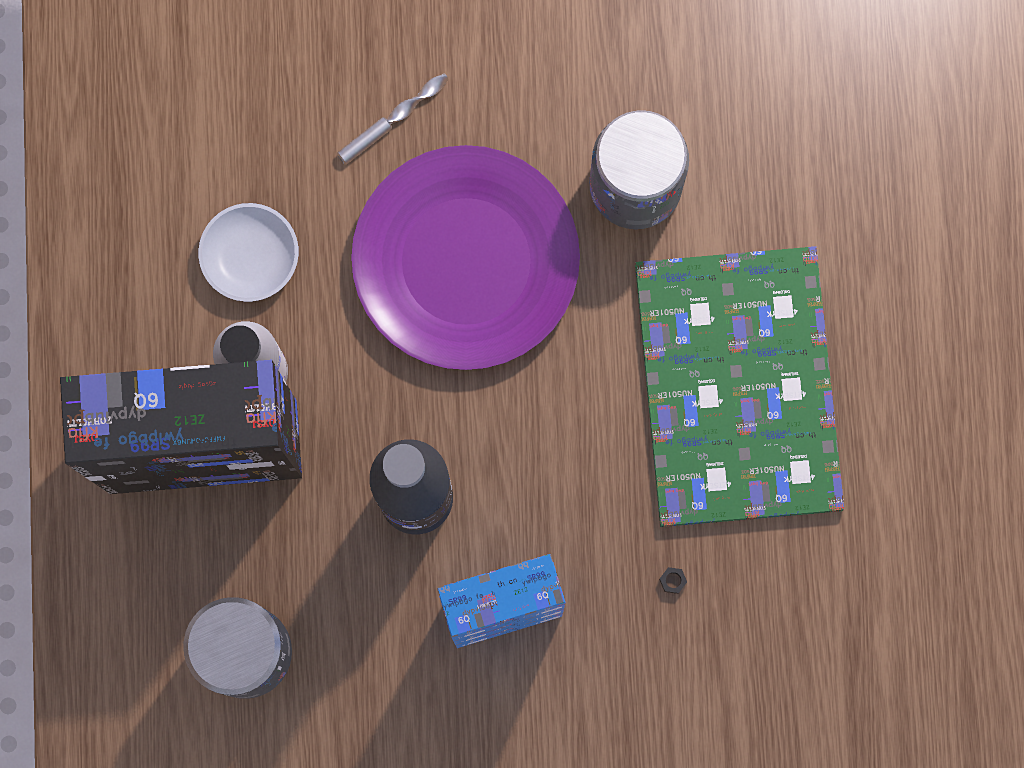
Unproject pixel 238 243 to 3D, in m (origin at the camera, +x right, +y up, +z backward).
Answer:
(-0.223, 0.115, -2.174)

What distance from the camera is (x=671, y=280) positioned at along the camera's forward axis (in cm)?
215.8

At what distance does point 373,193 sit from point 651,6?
11.07 inches

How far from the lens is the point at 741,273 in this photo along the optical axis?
2.158m

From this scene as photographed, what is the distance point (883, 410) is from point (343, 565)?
454 mm

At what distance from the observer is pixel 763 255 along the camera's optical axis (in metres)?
2.160

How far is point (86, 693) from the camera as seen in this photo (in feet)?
6.973

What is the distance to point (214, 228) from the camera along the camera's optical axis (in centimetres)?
216.6

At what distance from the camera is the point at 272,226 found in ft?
7.126

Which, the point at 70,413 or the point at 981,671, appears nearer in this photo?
the point at 70,413

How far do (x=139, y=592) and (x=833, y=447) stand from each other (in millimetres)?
569

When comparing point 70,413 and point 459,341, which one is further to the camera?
point 459,341

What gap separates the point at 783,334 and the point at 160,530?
1.728 ft

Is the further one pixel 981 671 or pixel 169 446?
pixel 981 671

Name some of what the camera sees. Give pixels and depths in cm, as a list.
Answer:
- nut (679, 574): 212.7 cm
- can (237, 648): 202.0 cm

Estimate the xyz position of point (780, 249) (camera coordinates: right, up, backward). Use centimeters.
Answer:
(21.8, 10.9, -216.1)

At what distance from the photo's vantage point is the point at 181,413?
1.939 metres

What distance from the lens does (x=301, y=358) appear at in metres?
2.164
